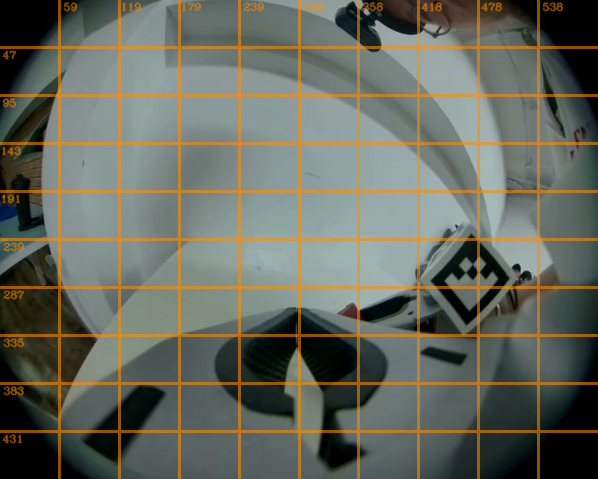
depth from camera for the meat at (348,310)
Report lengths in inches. about 7.5 inches
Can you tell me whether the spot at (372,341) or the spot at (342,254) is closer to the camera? the spot at (372,341)
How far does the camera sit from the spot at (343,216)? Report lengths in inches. about 19.2 inches
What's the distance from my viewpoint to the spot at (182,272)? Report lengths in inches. about 10.0 inches
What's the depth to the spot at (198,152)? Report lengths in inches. about 12.1 inches
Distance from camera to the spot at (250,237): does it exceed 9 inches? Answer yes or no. yes
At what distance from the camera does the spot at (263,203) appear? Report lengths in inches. about 15.9 inches
